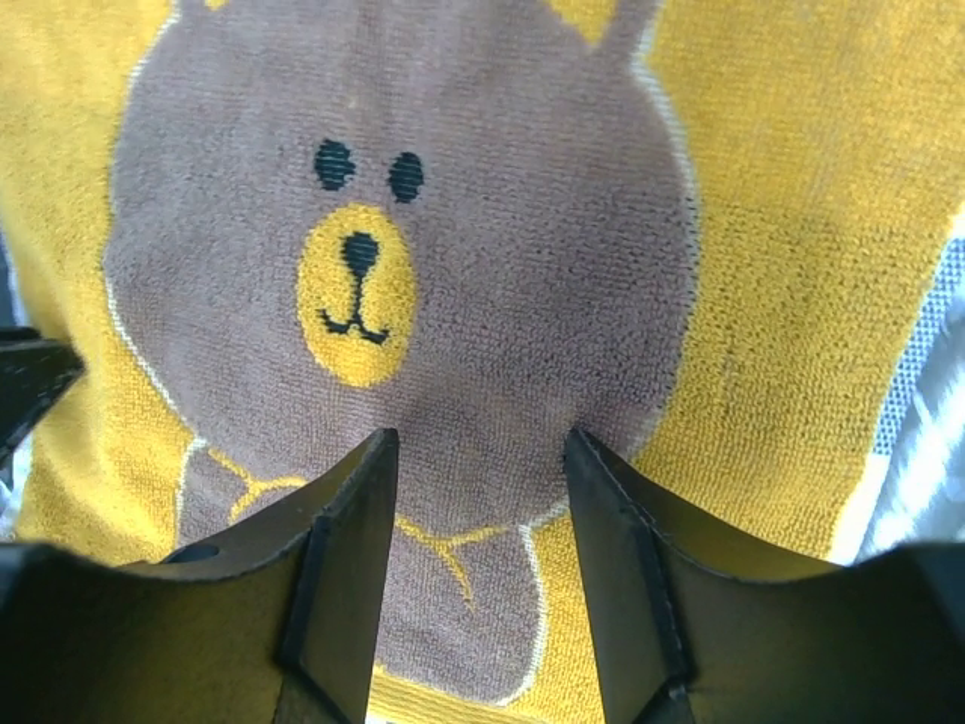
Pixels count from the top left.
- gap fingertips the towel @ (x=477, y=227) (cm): 5
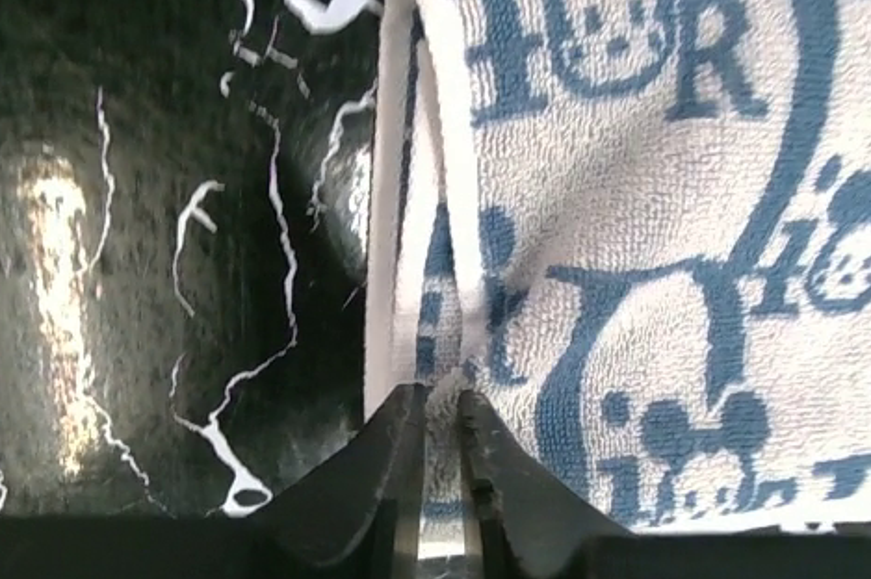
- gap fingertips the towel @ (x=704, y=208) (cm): 7
